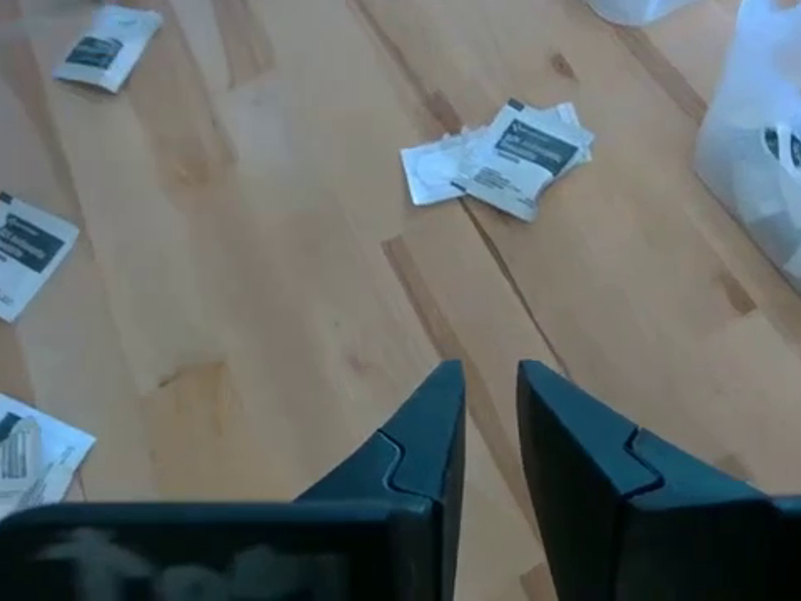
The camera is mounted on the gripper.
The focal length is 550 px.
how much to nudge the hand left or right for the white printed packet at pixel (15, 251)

Left 0.234 m

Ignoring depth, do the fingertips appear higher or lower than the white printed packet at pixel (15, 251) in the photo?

Lower

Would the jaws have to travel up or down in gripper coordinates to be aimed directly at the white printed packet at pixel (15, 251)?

Down

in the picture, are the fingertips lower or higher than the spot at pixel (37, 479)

Higher

